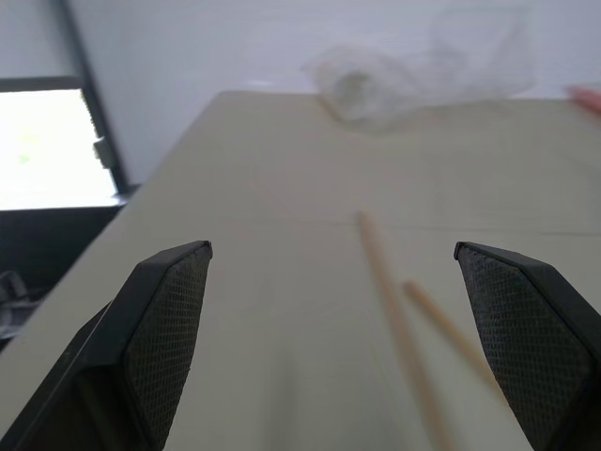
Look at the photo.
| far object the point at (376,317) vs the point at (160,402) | The point at (376,317). |
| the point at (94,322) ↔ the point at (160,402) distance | 0.019 m. |
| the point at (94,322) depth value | 0.063 m. |
